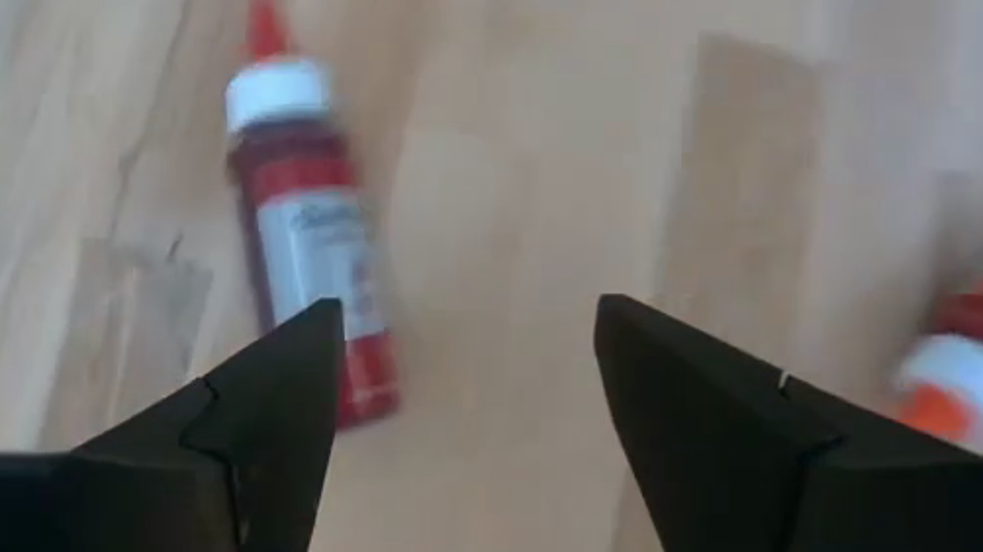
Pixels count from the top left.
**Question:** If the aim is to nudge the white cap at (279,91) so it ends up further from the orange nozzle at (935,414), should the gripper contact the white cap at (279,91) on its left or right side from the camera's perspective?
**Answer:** right

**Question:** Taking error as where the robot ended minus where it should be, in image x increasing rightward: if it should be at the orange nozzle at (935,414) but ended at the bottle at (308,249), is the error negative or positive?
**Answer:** negative

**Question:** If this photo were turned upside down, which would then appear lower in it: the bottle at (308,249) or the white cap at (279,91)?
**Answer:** the white cap

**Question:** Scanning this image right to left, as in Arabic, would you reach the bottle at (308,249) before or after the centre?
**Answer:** after

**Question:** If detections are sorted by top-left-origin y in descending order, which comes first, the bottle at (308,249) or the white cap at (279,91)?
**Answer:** the bottle

